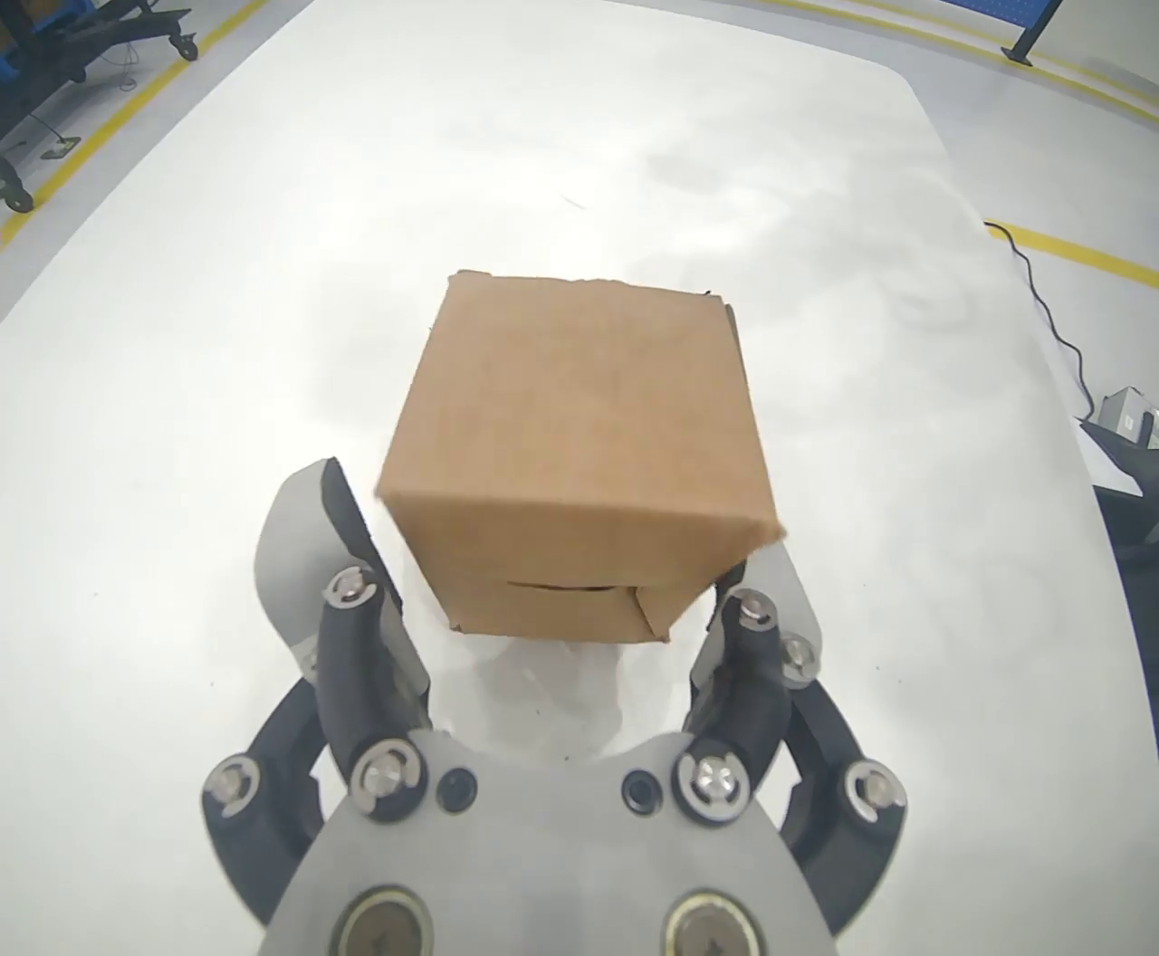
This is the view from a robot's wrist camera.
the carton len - 0.104 meters.
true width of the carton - 0.073 meters.
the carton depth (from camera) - 0.086 meters.
